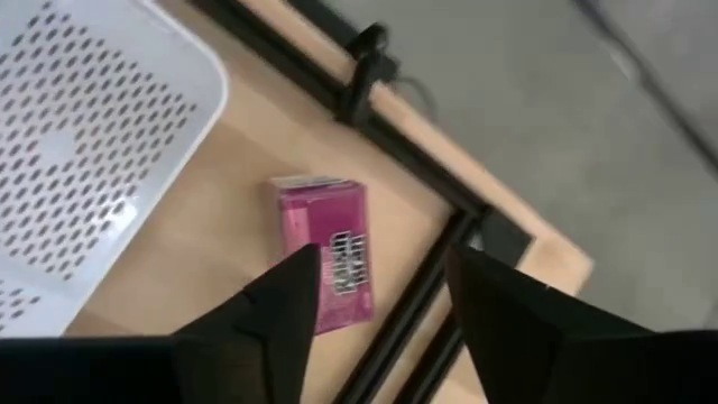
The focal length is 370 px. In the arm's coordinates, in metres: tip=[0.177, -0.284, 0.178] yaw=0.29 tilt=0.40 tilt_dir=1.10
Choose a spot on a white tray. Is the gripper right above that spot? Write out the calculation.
White tray: pixel (113, 80)
Where the gripper would land: (341, 230)
Error right in the picture ≈ -0.127 m
Error up in the picture ≈ 0.088 m
Picture right, in the arm's axes = (cos(yaw), sin(yaw)) = (cos(0.29), sin(0.29)) = (0.958, 0.286)
Picture up, in the arm's axes = (-sin(yaw), cos(yaw)) = (-0.286, 0.958)
Move = error right · picture right + error up · picture up = -0.127 · (0.958, 0.286) + 0.088 · (-0.286, 0.958) = (-0.147, 0.048) m
Target = tip + move = (0.177, -0.284) + (-0.147, 0.048) = (0.030, -0.236) m
Distance to move = √((-0.147)² + 0.048²) = 0.155 m
Lined up (within 0.02 m)? 0.155 ≥ 0.02, so no
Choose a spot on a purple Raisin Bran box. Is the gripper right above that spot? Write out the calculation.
Purple Raisin Bran box: pixel (322, 201)
Where the gripper would land: (341, 230)
Error right in the picture ≈ -0.008 m
Error up in the picture ≈ 0.014 m
Picture right, in the arm's axes = (cos(yaw), sin(yaw)) = (cos(0.29), sin(0.29)) = (0.958, 0.286)
Picture up, in the arm's axes = (-sin(yaw), cos(yaw)) = (-0.286, 0.958)
Move = error right · picture right + error up · picture up = -0.008 · (0.958, 0.286) + 0.014 · (-0.286, 0.958) = (-0.012, 0.011) m
Target = tip + move = (0.177, -0.284) + (-0.012, 0.011) = (0.165, -0.273) m
Distance to move = √((-0.012)² + 0.011²) = 0.016 m
Lined up (within 0.02 m)? 0.016 < 0.02, so yes
